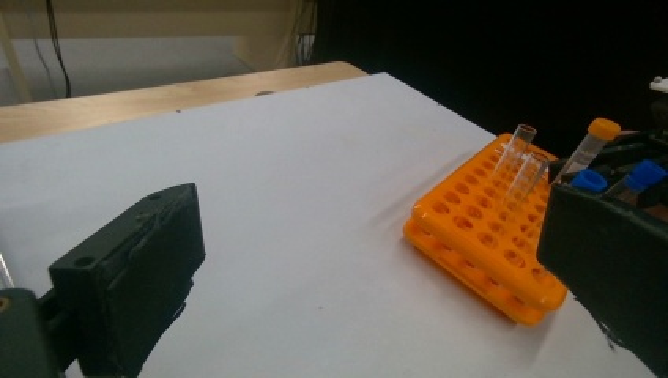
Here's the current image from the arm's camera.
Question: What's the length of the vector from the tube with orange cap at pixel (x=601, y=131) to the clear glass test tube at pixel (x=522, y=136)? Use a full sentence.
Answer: The 3D distance between the tube with orange cap at pixel (x=601, y=131) and the clear glass test tube at pixel (x=522, y=136) comes to 0.071 metres.

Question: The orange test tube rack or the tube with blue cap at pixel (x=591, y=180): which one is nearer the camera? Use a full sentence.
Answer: The nearer to the camera, of the orange test tube rack and the tube with blue cap at pixel (x=591, y=180), is the tube with blue cap.

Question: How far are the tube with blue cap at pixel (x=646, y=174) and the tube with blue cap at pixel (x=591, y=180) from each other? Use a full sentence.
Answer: From the tube with blue cap at pixel (x=646, y=174) to the tube with blue cap at pixel (x=591, y=180) it is 0.059 metres.

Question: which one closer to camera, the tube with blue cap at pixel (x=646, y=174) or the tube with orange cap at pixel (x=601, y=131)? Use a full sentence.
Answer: Comparing how far the tube with blue cap at pixel (x=646, y=174) and the tube with orange cap at pixel (x=601, y=131) are from the camera, the nearer is the tube with blue cap.

